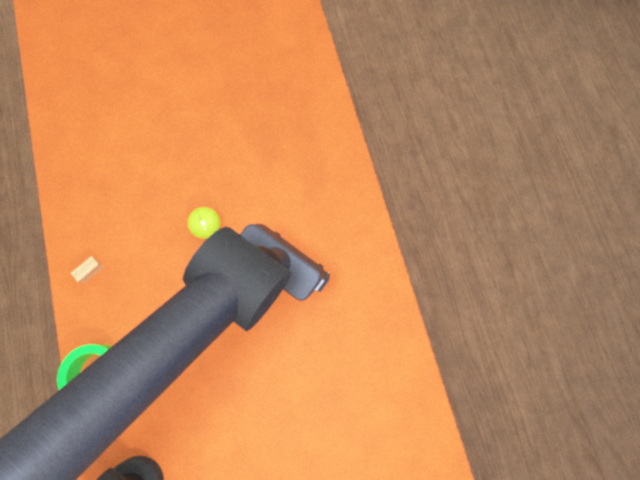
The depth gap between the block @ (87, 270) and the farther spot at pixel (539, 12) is 107 cm.
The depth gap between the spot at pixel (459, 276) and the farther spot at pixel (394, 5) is 27 cm.
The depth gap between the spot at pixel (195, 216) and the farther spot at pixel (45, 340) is 71 cm.
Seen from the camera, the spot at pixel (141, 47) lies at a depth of 98 cm.
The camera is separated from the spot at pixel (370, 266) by 87 cm.
